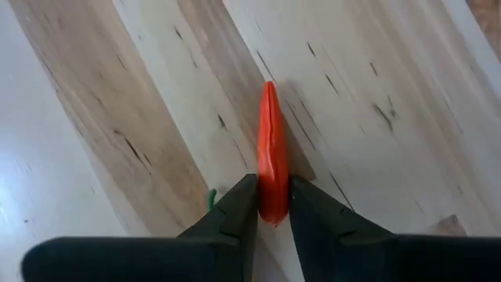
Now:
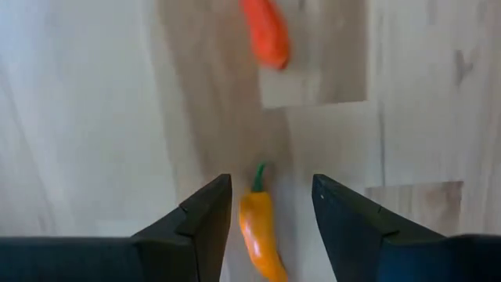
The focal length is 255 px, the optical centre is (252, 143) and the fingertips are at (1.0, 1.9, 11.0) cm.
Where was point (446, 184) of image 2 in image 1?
[441, 223]
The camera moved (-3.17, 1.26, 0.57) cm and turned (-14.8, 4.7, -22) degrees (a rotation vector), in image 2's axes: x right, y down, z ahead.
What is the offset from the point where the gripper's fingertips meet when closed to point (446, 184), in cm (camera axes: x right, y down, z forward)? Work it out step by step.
Match in image 1: (441, 223)
Lens distortion: small
Corrected for the turn = (441, 223) rotated by (14.8, -4.7, 22) degrees = (373, 207)
Shift in x = 373 − 446 = -73 px
Pixels from centre = 373 − 252 = 121 px
Depth = (focal length × move right − pixels from centre × move ahead) / shift = (255 × (-3.17) − 121 × 0.57) / (-73) = (-808.35 − 68.97) / (-73) = -877.32 / (-73) = 12.0 cm
Right of the camera ≈ 9.3 cm
Down from the camera ≈ 2.0 cm
From the fingertips = (right, down, depth) − fingertips = (9.3, 2.0, 12.0) − (1.0, 1.9, 11.0) = (8.3, 0.1, 1.0) cm
Would the fingertips close on that exact spot? no
